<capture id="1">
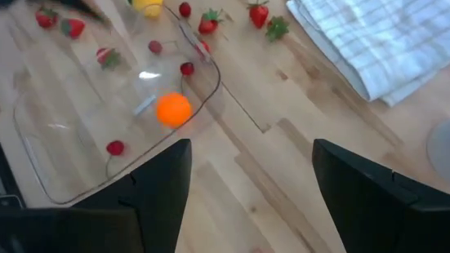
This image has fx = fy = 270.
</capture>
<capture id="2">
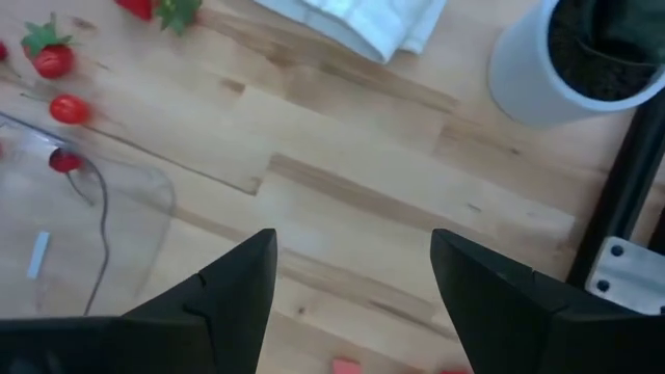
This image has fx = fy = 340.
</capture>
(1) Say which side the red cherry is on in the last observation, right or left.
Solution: left
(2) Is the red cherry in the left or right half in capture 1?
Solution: left
